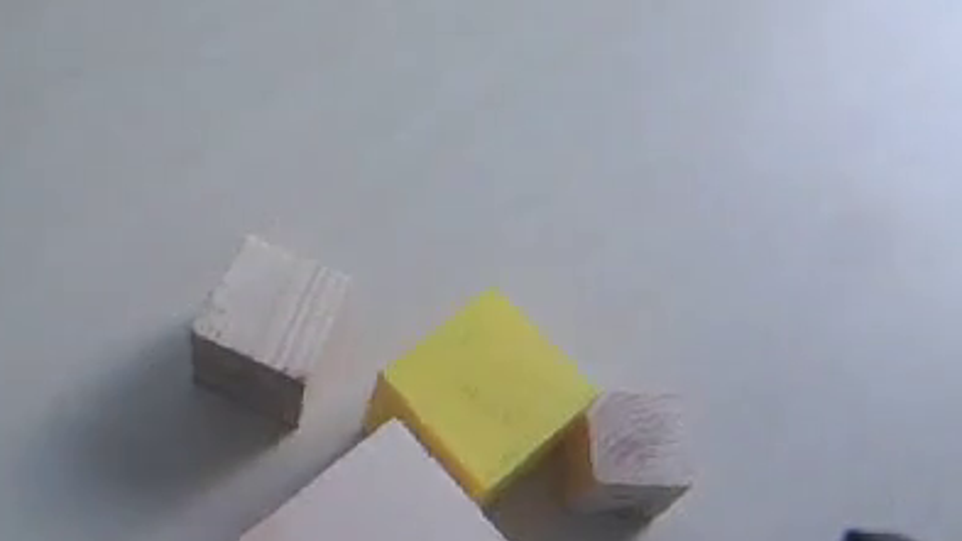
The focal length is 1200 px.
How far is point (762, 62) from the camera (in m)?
0.609
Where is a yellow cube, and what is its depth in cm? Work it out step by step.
Position in the image: (485, 392)
Edge pixels: (420, 346), (536, 462)
Span in the image = √((536 - 420)² + (462 - 346)²) = 164 px
Actual span ≈ 6.0 cm
Depth = focal length × actual span / span in the image = 1200 × 6.0 / 164 = 43.9 cm
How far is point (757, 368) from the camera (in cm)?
53.1
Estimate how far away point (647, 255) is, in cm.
55.1
